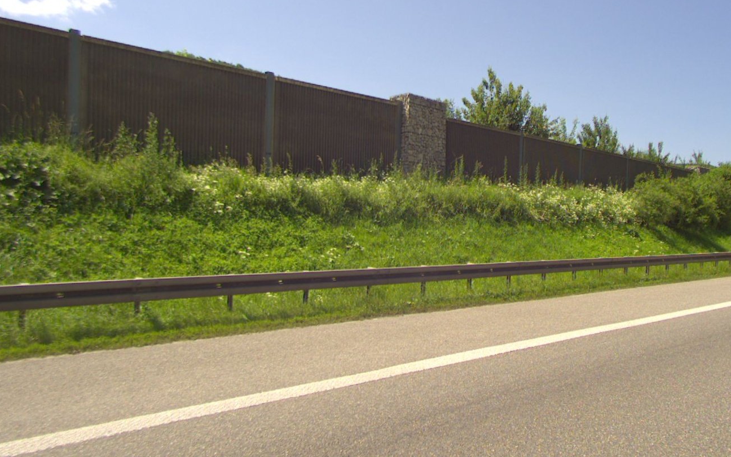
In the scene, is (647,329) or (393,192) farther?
(393,192)

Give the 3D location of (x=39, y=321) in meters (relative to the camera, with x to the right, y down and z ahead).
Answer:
(-4.16, 1.15, 7.59)

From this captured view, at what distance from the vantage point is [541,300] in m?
11.3

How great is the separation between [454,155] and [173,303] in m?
14.1

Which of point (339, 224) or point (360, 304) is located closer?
point (360, 304)

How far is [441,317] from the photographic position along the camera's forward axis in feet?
30.4

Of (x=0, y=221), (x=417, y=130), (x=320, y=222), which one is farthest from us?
(x=417, y=130)

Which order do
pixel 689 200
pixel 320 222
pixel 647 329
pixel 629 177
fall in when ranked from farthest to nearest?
pixel 629 177
pixel 689 200
pixel 320 222
pixel 647 329

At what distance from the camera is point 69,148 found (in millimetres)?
12436

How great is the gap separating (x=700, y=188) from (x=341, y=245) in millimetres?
20981

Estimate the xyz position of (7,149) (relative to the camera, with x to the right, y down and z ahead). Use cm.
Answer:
(-688, -146, 1150)

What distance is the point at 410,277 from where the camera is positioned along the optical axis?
1051 centimetres

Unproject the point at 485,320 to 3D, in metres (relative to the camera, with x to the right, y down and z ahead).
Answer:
(1.94, 1.43, 8.88)

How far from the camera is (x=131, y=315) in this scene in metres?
8.11

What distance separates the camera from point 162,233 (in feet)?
39.0

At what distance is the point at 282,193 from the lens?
1426 cm

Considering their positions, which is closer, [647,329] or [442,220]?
[647,329]

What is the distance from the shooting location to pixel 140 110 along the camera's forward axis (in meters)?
14.6

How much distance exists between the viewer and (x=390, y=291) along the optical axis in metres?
10.6

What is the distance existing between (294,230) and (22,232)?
534 centimetres

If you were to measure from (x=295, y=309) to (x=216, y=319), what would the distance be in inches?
51.6

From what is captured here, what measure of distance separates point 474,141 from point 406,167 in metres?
4.12

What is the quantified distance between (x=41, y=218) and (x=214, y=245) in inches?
123
